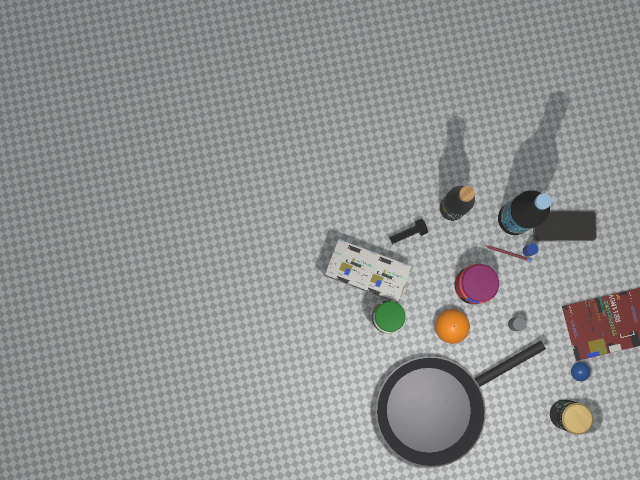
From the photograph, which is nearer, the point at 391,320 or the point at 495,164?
the point at 391,320

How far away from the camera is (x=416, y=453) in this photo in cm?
215.1

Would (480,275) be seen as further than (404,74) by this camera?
No

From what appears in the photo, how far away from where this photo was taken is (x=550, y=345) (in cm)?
218.5

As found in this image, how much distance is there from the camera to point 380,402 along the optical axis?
84.31 inches

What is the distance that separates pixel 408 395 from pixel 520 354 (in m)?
0.263

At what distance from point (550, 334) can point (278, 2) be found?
3.222 feet

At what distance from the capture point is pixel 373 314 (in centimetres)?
210.6

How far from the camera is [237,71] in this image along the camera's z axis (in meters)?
2.248

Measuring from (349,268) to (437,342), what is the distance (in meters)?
0.263

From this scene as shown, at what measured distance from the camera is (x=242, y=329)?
2.192 metres

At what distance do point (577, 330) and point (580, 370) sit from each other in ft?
0.305

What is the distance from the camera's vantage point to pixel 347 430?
2170mm

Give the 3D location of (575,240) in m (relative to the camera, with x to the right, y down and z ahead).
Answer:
(0.576, 0.001, 2.199)

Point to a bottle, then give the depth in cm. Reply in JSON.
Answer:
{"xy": [457, 202], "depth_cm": 204.0}

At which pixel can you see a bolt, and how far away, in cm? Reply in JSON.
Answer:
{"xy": [411, 231], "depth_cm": 218.7}

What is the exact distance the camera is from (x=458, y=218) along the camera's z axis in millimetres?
2176

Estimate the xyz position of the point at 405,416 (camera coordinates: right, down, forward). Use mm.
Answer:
(190, 392, 2168)
